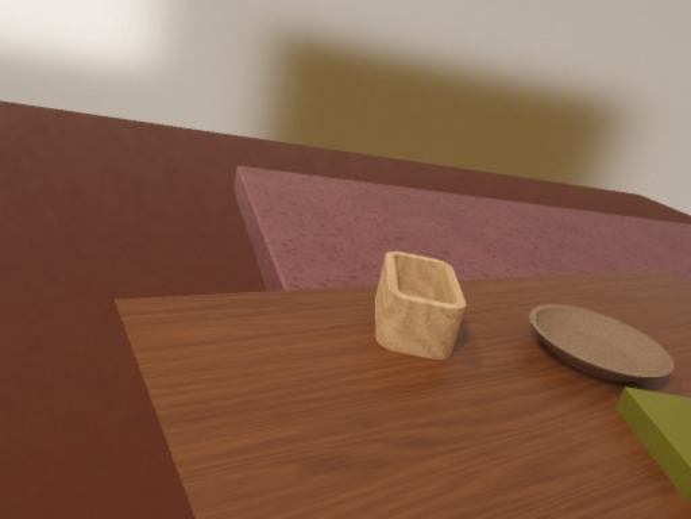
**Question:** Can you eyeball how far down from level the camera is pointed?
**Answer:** 21 degrees

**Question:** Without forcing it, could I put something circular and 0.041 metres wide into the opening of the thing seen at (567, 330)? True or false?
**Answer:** true

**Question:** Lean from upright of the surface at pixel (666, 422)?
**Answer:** 89 degrees

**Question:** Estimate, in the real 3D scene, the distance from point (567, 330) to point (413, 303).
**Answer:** 0.136 metres

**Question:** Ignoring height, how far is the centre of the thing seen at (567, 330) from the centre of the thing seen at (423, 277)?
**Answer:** 0.115 metres

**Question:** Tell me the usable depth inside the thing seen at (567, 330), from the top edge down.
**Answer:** 0.011 metres

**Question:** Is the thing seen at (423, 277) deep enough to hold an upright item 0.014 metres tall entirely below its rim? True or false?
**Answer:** true

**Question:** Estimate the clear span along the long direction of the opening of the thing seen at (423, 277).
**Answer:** 0.062 metres

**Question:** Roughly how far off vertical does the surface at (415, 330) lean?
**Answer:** 0 degrees

